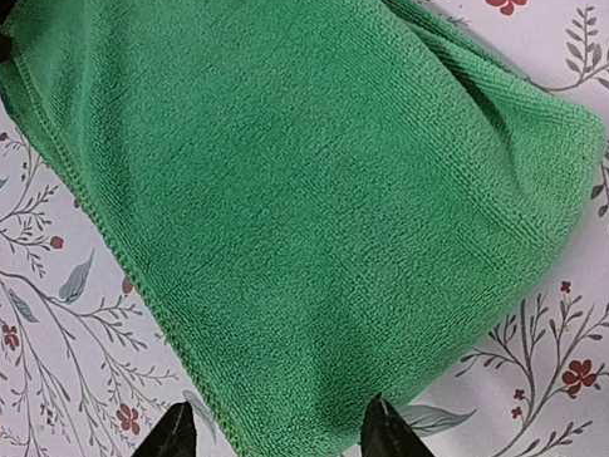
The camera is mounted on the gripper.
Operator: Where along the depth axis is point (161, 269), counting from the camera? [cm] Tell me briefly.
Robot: That's 14.7 centimeters.
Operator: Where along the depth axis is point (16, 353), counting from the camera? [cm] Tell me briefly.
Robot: That's 18.9 centimeters.
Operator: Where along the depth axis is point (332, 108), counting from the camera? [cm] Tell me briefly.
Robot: That's 13.7 centimeters.
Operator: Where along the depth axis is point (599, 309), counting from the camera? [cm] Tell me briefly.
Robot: That's 12.4 centimeters.
